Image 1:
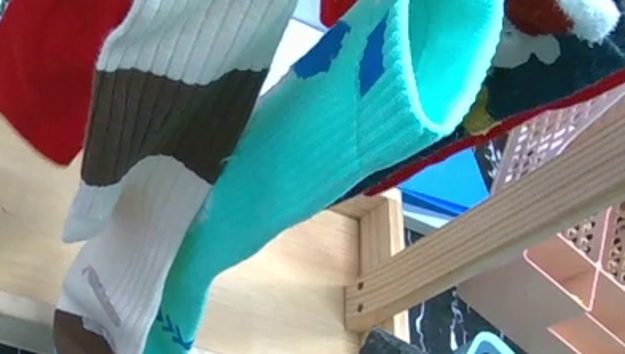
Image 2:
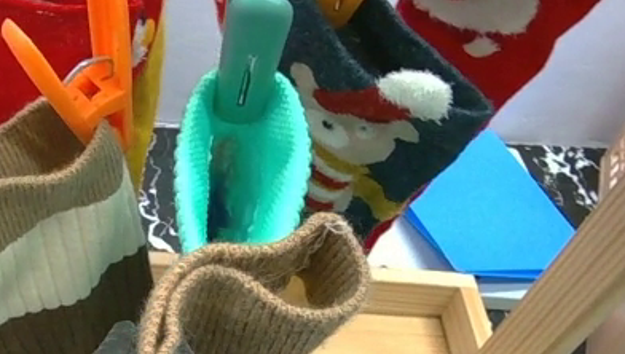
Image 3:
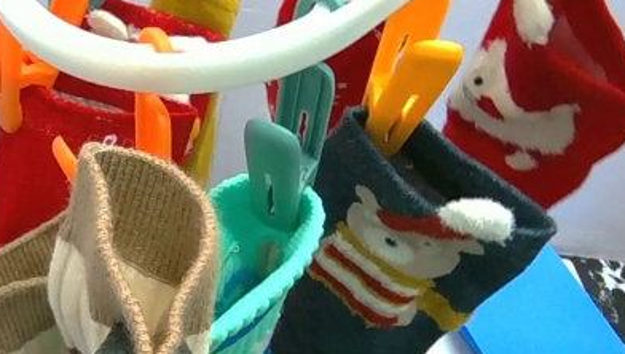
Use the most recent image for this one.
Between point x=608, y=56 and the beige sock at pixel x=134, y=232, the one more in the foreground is the beige sock at pixel x=134, y=232.
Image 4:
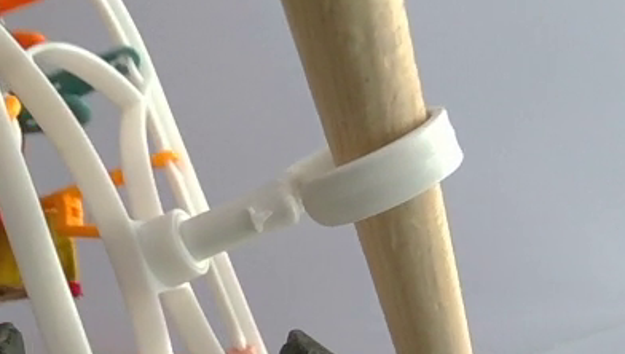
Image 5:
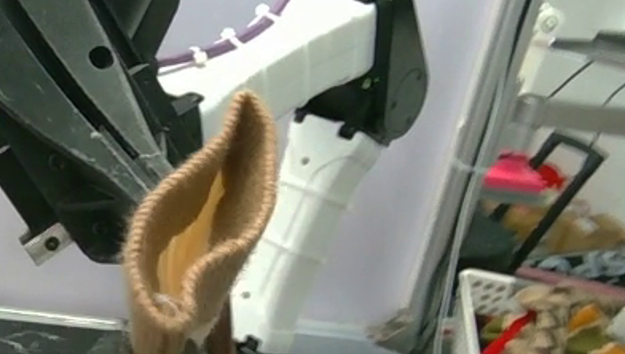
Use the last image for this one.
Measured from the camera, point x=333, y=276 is 91 cm away.
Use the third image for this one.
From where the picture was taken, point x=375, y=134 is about 23 cm away.
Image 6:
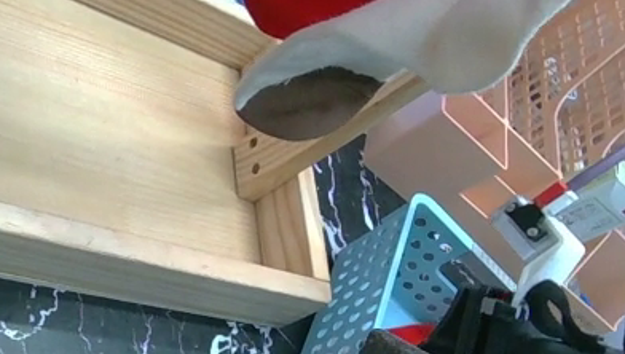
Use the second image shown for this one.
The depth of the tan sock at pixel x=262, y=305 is 12 cm.
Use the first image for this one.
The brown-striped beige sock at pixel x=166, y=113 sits 25 cm from the camera.
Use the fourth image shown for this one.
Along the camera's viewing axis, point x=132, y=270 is 18 cm out.
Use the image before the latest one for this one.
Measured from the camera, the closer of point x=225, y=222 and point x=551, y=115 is point x=225, y=222.
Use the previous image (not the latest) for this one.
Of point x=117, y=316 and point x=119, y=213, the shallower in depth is point x=119, y=213.
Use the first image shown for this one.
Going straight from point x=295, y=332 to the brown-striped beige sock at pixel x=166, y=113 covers 39 cm.
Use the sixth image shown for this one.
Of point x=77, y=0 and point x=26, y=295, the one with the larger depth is point x=77, y=0.
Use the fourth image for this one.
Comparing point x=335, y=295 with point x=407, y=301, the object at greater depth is point x=335, y=295.
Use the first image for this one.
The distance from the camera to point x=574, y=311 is 71 cm.
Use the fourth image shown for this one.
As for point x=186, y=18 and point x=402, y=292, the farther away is point x=186, y=18.
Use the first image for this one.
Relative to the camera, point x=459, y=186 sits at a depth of 79 cm.
